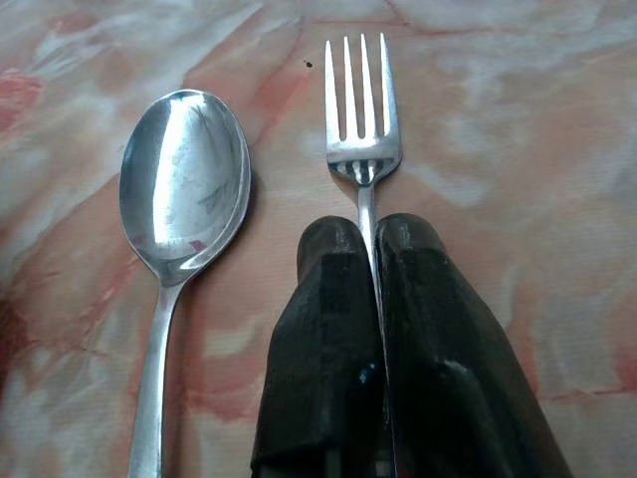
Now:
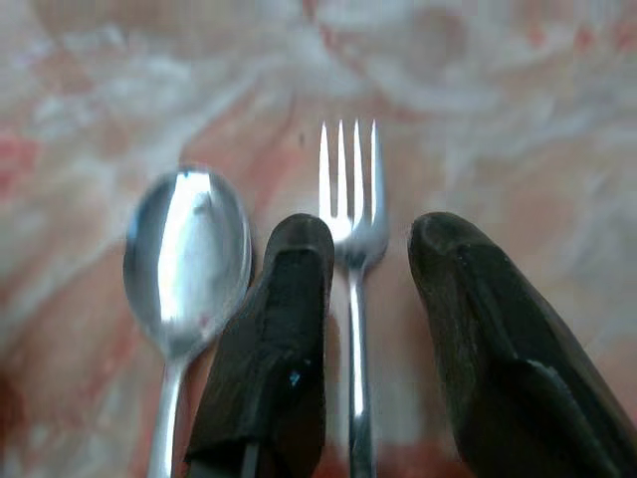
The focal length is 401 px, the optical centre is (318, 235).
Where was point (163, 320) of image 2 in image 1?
[159, 246]
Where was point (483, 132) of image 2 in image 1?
[512, 47]
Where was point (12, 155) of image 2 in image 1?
[15, 94]
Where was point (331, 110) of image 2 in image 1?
[342, 31]
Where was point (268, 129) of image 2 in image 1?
[273, 55]
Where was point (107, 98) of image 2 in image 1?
[109, 32]
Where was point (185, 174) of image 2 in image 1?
[180, 96]
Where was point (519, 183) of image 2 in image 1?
[551, 99]
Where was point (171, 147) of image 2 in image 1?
[173, 78]
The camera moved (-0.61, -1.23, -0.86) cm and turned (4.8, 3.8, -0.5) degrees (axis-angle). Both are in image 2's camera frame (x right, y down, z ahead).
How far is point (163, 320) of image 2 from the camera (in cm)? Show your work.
In image 1: (159, 246)
Lens distortion: small
With the camera's turn undone = (159, 246) rotated by (-4.8, -3.8, 0.5) degrees = (126, 279)
Disparity in y = 279 - 320 = -41 px
Pixels from centre = 279 - 235 = 44 px
Depth = (focal length · move down - pixels from centre · move ahead) / disparity = (401 · (-1.23) - 44 · (-0.86)) / (-41) = (-493.23 - (-37.84)) / (-41) = -455.39 / (-41) = 11.1 cm
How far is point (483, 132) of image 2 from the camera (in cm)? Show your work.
In image 1: (512, 47)
Lens distortion: small
With the camera's turn undone = (512, 47) rotated by (-4.8, -3.8, 0.5) degrees = (476, 93)
Disparity in y = 93 - 132 = -39 px
Pixels from centre = 93 - 235 = -142 px
Depth = (focal length · move down - pixels from centre · move ahead) / disparity = (401 · (-1.23) - (-142) · (-0.86)) / (-39) = (-493.23 - 122.12) / (-39) = -615.35 / (-39) = 15.8 cm
